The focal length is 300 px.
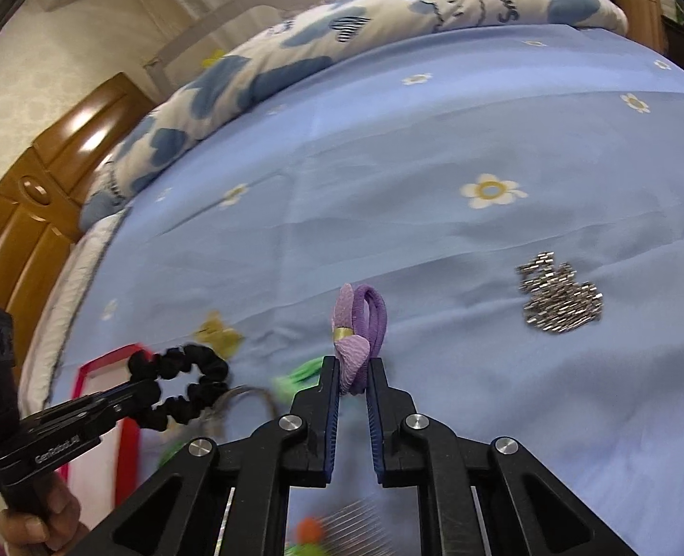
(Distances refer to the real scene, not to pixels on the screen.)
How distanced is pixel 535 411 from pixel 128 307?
50.1 centimetres

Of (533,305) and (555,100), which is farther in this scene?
(555,100)

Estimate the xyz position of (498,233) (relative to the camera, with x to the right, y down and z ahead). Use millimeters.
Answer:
(107, -32, 180)

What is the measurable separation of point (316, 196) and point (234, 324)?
0.147 metres

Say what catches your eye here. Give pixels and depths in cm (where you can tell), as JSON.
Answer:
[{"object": "purple bow tie", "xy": [358, 334]}, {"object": "fine-tooth comb", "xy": [358, 531], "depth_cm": 10.9}]

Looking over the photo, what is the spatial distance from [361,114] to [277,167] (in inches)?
5.44

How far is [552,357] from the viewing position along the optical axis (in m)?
0.122

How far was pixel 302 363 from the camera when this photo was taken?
187 mm

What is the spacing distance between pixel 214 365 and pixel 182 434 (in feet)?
0.248

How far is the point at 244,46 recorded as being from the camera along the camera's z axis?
2.106 feet

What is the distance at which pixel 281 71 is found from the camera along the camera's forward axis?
1.896 feet

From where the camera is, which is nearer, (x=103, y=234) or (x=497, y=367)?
(x=497, y=367)

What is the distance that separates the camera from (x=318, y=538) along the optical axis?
106 mm

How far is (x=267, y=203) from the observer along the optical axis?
12.85 inches

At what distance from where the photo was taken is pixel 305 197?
29.5cm

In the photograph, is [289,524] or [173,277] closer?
[289,524]

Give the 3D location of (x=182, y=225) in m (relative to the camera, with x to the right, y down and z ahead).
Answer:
(-0.255, -0.085, 0.418)

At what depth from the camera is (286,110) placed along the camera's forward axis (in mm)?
524
